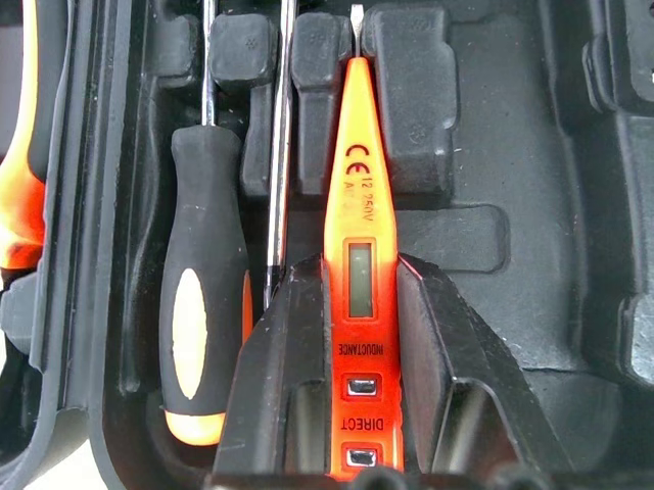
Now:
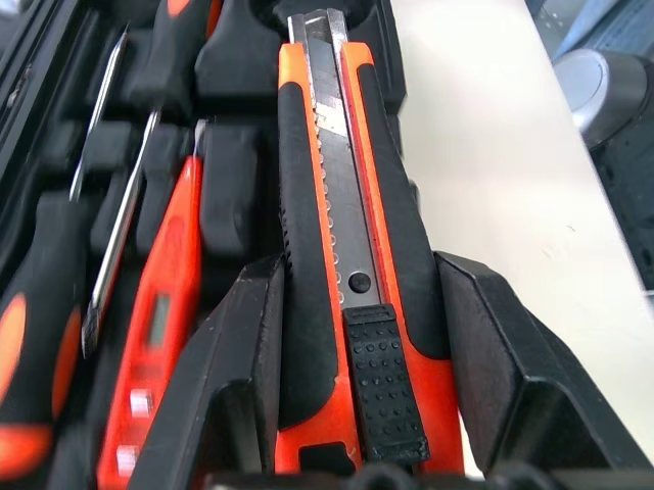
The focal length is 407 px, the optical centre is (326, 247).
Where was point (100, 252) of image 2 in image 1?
[257, 193]
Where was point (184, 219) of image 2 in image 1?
[367, 148]
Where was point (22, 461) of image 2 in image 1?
hidden
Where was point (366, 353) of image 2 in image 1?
out of view
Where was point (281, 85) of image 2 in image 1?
out of view
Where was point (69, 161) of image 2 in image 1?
[193, 74]
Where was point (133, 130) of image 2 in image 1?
[269, 25]
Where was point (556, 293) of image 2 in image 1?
out of view
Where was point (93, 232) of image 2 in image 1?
[245, 169]
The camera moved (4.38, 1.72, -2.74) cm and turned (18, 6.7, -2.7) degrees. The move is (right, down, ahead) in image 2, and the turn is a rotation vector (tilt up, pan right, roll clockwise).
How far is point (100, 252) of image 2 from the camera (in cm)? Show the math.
Match in image 1: (257, 193)
Lens distortion: small
Without the rotation = (257, 193) rotated by (-18, -6.7, 2.7) degrees = (205, 318)
Shift in x = 205 − 100 = 105 px
Pixels from centre = 205 − 326 = -121 px
Depth = (focal length × move right − pixels from centre × move ahead) / shift = (407 × 4.38 − (-121) × (-2.74)) / 105 = (1782.66 − 331.54) / 105 = 1451.12 / 105 = 13.8 cm
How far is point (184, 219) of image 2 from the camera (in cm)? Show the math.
Match in image 1: (367, 148)
Lens distortion: small
Without the rotation = (367, 148) rotated by (-18, -6.7, 2.7) degrees = (320, 279)
Shift in x = 320 − 184 = 136 px
Pixels from centre = 320 − 326 = -6 px
Depth = (focal length × move right − pixels from centre × move ahead) / shift = (407 × 4.38 − (-6) × (-2.74)) / 136 = (1782.66 − 16.44) / 136 = 1766.22 / 136 = 13.0 cm
